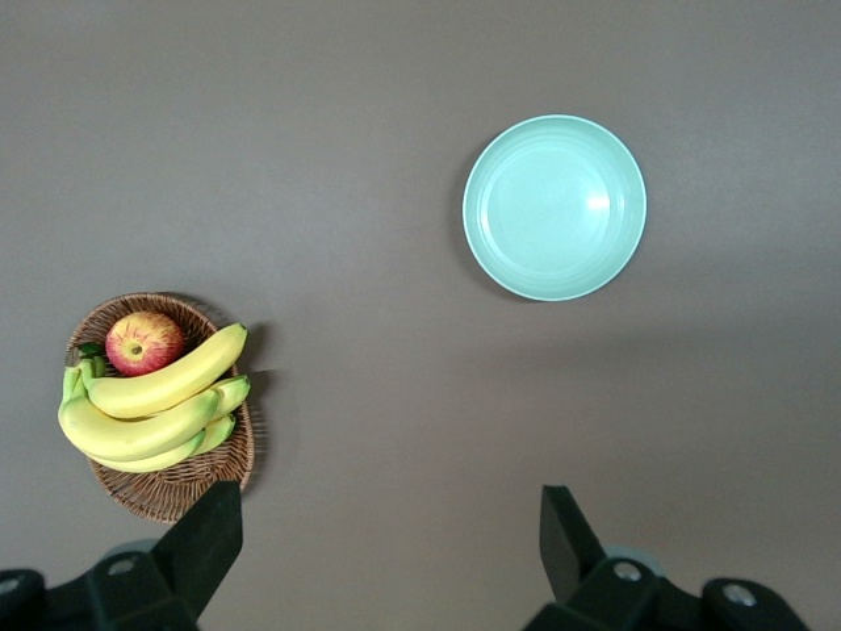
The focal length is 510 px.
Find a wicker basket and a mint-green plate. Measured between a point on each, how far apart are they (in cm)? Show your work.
Wicker basket: pixel (159, 496), depth ≈ 61.7 cm
Mint-green plate: pixel (556, 187), depth ≈ 56.7 cm
Offset across the image ≈ 59.4 cm
Depth offset = 61.7 - 56.7 = 5.0 cm
Total distance = sqrt(offset across the image^2 + depth offset^2) = sqrt(59.4^2 + 5.0^2) = 59.6 cm
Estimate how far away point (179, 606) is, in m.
0.09
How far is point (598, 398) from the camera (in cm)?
60.1
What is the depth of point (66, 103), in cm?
57.0
